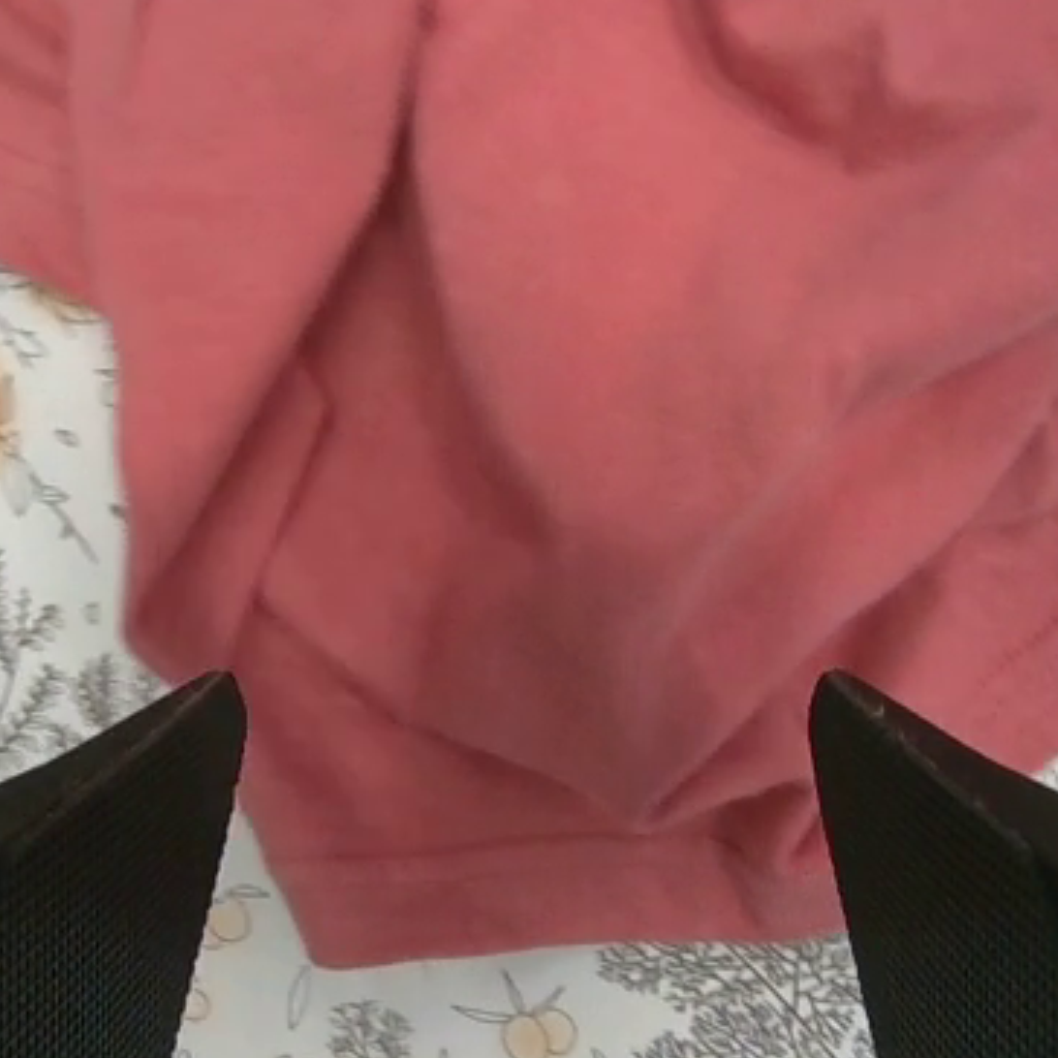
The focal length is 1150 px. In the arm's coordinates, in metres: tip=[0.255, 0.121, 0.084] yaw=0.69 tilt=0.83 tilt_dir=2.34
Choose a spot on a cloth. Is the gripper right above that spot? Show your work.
Cloth: at (600, 239)
Spot straight below the gripper: (545, 658)
Error right in the image ≈ 0.008 m
Error up in the image ≈ 0.068 m
Image right, in the arm's axes = (cos(yaw), sin(yaw)) = (cos(0.69), sin(0.69)) = (0.771, 0.637)
Image up, in the arm's axes = (-sin(yaw), cos(yaw)) = (-0.637, 0.771)
Move = error right * image right + error up * image up = 0.008 * (0.771, 0.637) + 0.068 * (-0.637, 0.771) = (-0.037, 0.058) m
New position = tip + move = (0.255, 0.121) + (-0.037, 0.058) = (0.218, 0.179) m
Length of the move = sqrt((-0.037)^2 + 0.058^2) = 0.069 m
Lined up (within 0.02 m)? 0.069 >= 0.02, so no
